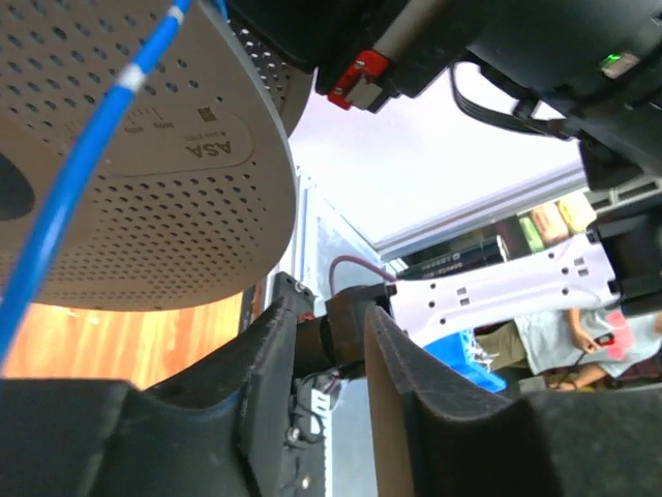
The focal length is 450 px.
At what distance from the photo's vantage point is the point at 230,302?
0.47 m

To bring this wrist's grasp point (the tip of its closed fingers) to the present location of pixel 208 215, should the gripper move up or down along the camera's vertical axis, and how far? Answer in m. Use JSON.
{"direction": "up", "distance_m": 0.029}

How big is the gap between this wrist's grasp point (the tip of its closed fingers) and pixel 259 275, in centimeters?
2.6

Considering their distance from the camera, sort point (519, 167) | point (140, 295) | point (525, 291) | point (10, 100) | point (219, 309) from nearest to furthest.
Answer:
point (10, 100) → point (140, 295) → point (525, 291) → point (219, 309) → point (519, 167)

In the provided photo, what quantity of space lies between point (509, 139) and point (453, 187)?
0.12 metres

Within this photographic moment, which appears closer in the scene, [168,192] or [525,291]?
[168,192]

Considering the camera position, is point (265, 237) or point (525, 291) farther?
point (525, 291)

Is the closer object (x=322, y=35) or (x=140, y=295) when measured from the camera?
(x=322, y=35)

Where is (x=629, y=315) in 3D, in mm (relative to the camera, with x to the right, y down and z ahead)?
(258, 58, 382)

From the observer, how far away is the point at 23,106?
0.297 ft

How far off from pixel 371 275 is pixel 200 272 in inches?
25.76

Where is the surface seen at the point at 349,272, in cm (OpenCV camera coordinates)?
(2.9, 3.9, 72.0)

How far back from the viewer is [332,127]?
0.65m

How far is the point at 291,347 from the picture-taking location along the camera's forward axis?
5.59 inches

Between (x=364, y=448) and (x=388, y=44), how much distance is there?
570 mm

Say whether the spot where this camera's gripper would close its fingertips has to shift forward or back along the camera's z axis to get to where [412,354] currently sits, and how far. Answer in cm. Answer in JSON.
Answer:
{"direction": "back", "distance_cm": 5.2}

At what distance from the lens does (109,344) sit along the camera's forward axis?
339 millimetres

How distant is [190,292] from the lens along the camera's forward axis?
0.17 m

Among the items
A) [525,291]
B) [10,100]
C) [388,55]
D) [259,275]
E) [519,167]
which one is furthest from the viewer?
[519,167]

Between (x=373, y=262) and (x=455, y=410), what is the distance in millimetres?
764

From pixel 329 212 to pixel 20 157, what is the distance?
636 millimetres

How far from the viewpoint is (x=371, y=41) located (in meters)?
0.11

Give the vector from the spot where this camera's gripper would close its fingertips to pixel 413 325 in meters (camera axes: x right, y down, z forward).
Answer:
(0.078, 0.052, 0.269)

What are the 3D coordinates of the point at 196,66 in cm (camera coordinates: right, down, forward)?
(-2.4, -3.2, 8.0)

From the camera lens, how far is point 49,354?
300 millimetres

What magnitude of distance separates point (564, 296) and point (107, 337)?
1.246 feet

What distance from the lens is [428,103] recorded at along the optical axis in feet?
2.00
